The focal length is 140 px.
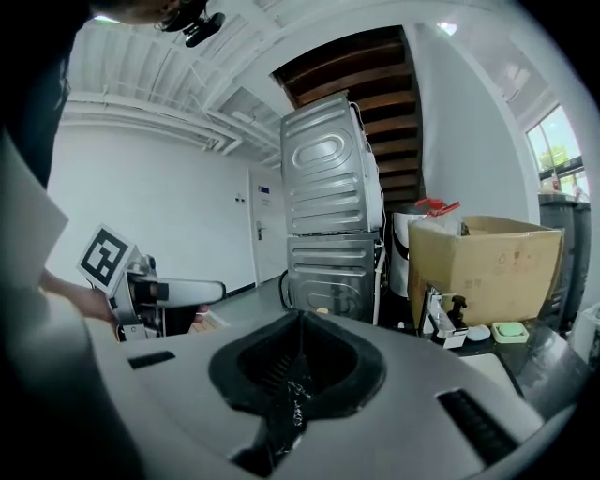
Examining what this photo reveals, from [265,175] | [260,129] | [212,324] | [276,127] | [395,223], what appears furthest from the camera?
[265,175]

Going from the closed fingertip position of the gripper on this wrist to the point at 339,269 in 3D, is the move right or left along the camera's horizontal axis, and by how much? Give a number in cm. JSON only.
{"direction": "right", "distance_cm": 20.2}

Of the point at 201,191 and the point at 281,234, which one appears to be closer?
the point at 201,191

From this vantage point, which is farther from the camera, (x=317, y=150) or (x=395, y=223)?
(x=395, y=223)

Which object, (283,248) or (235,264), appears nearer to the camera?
(235,264)

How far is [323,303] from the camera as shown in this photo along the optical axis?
766 millimetres

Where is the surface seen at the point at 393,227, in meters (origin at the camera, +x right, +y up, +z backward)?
(0.908, 0.131, -1.266)

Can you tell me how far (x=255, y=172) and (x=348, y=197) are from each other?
2.32m

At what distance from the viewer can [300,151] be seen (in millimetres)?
752

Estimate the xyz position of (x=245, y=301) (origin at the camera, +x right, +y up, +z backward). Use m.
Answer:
(-0.812, -0.872, -1.851)

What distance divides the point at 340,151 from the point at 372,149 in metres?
1.23

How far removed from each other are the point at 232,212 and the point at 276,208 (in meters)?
0.98

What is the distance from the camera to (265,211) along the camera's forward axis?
8.585 feet

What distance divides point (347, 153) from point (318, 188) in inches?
9.31

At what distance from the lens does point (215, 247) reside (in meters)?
1.82

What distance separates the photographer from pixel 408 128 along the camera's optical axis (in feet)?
3.47

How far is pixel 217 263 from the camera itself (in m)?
1.84

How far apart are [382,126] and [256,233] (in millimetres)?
2387

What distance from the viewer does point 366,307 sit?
0.65 meters

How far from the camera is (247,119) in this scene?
1356mm

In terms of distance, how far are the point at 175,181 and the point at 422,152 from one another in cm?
303.8

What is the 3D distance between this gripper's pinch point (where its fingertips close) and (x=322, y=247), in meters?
0.65

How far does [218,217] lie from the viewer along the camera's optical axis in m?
1.87

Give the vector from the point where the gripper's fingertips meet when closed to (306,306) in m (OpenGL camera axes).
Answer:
(0.032, -0.353, -0.720)

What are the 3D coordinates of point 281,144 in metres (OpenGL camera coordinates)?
(-0.133, 0.625, -0.817)

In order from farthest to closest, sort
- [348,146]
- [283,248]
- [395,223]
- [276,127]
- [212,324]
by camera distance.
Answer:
[283,248]
[276,127]
[212,324]
[395,223]
[348,146]

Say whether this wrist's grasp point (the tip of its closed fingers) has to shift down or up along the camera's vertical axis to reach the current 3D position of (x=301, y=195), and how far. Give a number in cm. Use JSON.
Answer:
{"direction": "up", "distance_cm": 30.8}
